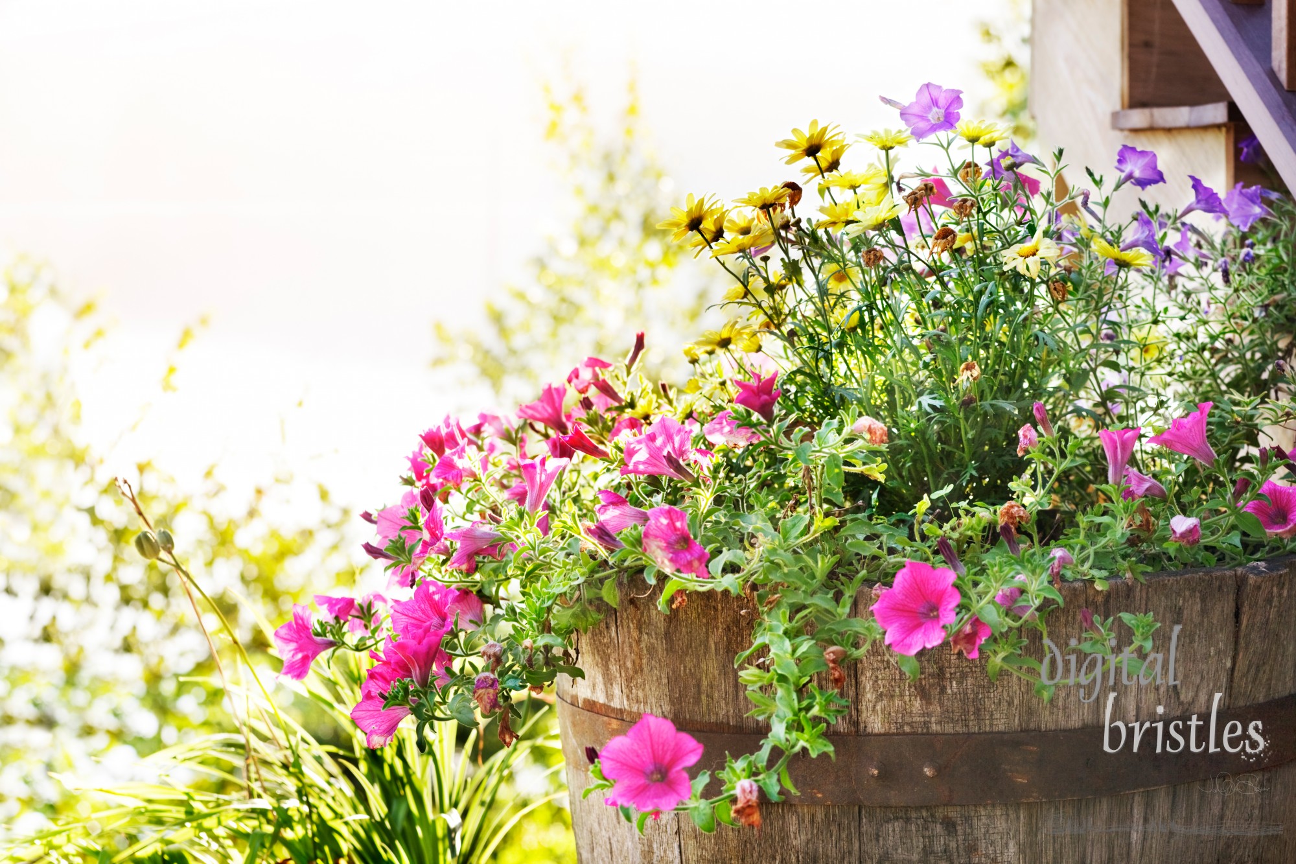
- Quick one: depth of point <709, 725>? Round it.
- 99 centimeters
- Quick one: depth of the magenta petunia bloom at <649, 765>? Round it.
- 91 centimeters
- Quick one: depth of point <509, 662>? Round it.
- 99 centimeters
- Quick one: depth of point <814, 645>? Round it.
- 94 centimeters
- Quick one: depth of point <1250, 306>? Round it.
- 122 centimeters
